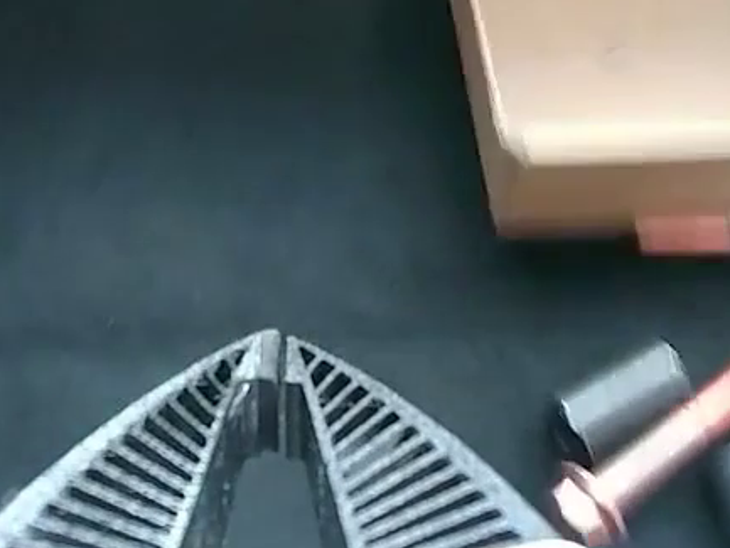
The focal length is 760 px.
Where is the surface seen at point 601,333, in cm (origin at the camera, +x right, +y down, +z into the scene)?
(6.5, 1.6, 21.4)

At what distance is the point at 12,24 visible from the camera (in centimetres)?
28.0

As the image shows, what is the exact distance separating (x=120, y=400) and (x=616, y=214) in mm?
146

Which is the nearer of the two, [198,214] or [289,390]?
[289,390]

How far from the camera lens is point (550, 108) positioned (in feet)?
0.863

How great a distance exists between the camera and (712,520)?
186 millimetres

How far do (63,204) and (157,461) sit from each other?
15.8cm

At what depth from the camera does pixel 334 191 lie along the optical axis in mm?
240

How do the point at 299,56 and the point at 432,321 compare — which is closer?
the point at 432,321

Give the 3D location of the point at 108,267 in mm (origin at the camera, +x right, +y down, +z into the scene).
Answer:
(-75, -2, 222)

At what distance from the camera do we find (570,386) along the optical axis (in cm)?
20.5

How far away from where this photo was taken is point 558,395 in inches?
8.00

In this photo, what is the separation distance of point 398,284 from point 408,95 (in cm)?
7.9

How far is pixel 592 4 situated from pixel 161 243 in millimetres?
190

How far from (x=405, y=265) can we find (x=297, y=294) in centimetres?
3.3

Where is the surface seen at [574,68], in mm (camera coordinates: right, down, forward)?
(75, -74, 275)

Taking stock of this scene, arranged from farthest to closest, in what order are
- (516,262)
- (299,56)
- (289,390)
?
(299,56)
(516,262)
(289,390)

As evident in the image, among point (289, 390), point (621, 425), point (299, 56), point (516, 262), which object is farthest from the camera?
point (299, 56)

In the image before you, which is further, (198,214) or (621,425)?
(198,214)

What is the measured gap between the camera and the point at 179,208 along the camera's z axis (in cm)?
23.5

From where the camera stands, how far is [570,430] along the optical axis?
186 millimetres

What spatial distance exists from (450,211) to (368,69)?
0.070 m

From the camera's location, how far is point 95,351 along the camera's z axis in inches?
8.12
